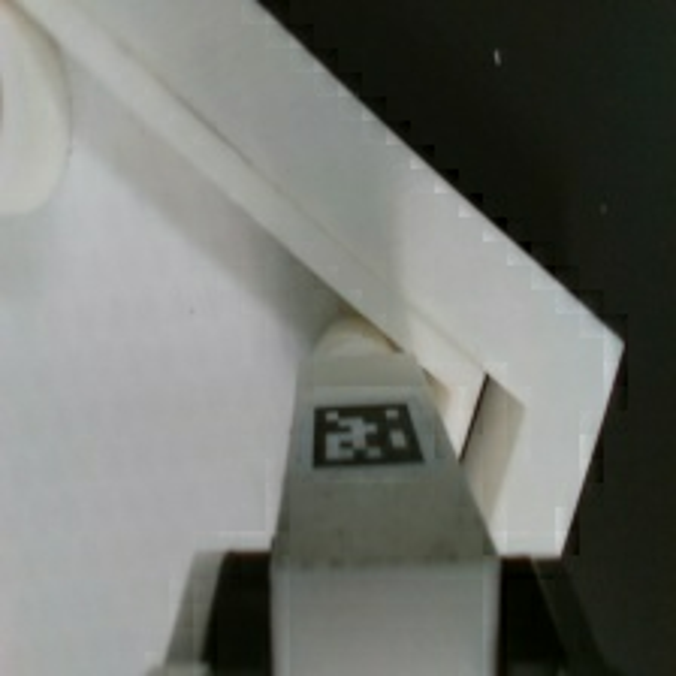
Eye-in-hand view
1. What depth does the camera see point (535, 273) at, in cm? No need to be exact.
13 cm
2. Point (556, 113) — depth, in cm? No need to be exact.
15 cm
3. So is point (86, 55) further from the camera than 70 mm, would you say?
yep
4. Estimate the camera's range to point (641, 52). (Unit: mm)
149 mm
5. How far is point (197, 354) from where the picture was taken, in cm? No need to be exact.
16 cm
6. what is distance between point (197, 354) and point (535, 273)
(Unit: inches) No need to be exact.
4 in
